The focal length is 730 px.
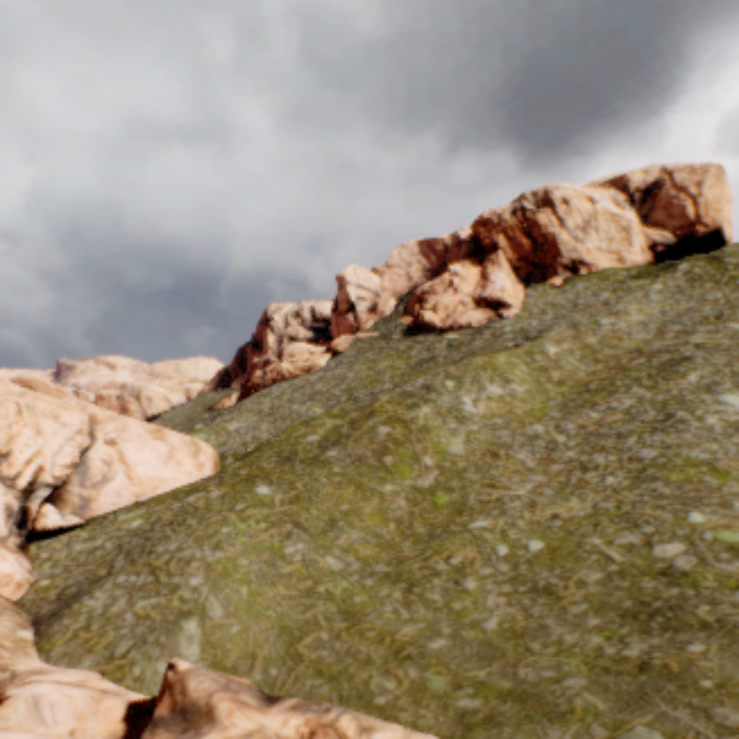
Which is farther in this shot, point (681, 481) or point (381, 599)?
point (681, 481)

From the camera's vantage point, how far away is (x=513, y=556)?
3333cm

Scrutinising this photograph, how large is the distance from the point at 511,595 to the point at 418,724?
30.1ft

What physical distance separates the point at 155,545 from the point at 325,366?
4813 cm

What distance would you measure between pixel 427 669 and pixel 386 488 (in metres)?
15.5

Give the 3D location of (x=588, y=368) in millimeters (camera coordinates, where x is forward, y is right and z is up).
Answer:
(57556, 16249, -461)

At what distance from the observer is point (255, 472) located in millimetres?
41426

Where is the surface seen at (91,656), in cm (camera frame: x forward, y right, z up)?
(2572, -1074, -1109)

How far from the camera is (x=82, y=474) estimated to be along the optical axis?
138 feet

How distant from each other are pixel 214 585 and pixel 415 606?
8.72 m

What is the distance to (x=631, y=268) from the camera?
7970 centimetres

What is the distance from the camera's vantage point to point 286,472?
135 ft

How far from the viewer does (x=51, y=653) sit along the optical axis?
2624 cm

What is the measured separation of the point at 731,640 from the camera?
23481 mm

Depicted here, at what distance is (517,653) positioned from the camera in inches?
1004

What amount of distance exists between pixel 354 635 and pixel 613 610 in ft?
32.3

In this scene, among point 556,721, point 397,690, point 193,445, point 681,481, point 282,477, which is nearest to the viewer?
point 556,721

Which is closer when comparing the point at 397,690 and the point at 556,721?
the point at 556,721

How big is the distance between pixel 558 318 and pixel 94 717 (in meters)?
57.7

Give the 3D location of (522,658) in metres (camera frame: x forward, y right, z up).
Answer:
(25.13, 5.42, -10.38)

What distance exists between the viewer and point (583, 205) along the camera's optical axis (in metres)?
85.6

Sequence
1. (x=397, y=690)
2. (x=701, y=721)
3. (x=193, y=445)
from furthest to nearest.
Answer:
(x=193, y=445)
(x=397, y=690)
(x=701, y=721)
